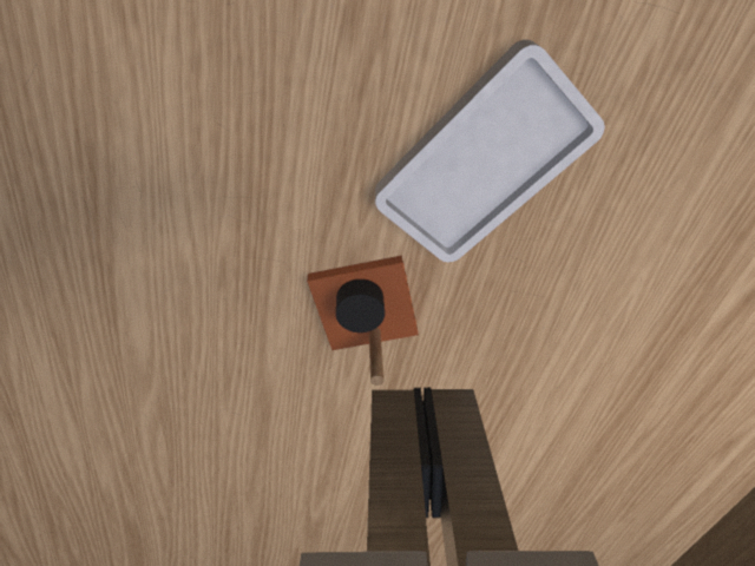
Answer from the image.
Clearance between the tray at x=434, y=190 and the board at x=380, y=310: 1.9 centimetres
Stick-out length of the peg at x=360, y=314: 1.7 centimetres
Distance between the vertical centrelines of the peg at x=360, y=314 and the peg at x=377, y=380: 3.1 centimetres
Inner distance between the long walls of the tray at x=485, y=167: 5.5 centimetres
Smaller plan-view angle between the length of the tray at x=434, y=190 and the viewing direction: 46°
